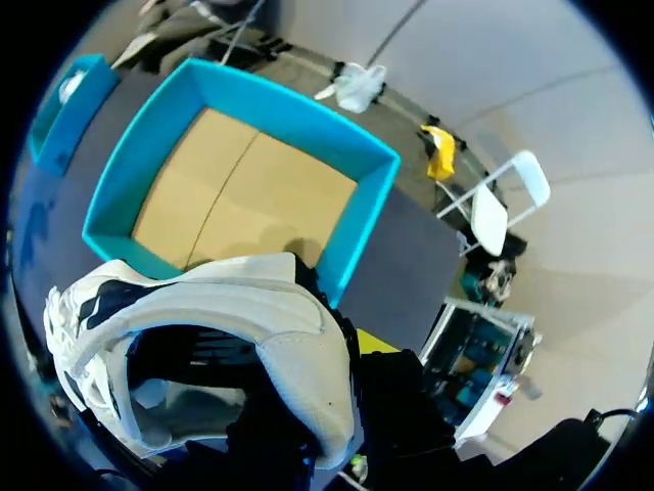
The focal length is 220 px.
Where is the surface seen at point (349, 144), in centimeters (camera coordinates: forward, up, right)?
(28.3, 15.3, 1.2)

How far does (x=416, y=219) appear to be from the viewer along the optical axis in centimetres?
44.9

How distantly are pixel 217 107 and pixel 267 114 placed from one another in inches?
5.11

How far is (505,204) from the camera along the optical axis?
5.457 ft

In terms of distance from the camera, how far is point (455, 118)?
3.991 feet

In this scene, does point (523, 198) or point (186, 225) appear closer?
point (186, 225)

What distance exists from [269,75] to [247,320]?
1594 mm

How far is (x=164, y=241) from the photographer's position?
0.924 ft

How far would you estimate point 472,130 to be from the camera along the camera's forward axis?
1.244m

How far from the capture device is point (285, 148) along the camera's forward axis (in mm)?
346

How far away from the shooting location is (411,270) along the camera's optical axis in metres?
0.446

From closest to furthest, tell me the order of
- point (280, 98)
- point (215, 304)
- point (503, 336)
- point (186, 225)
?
point (215, 304) → point (280, 98) → point (186, 225) → point (503, 336)

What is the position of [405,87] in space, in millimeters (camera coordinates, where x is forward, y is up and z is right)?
(1130, 1140, 443)

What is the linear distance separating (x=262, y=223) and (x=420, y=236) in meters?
0.327

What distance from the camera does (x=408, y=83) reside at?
108.2 cm

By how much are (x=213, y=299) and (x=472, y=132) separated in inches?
73.50

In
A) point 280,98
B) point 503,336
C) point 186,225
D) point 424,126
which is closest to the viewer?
point 280,98

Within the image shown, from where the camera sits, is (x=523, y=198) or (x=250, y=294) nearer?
(x=250, y=294)

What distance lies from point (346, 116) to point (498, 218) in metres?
1.173

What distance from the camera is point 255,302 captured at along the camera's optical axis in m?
0.077

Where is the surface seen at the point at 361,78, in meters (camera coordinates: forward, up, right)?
(0.989, 1.047, 0.120)

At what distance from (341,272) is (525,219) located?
213.0 centimetres

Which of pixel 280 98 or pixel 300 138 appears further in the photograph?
pixel 300 138
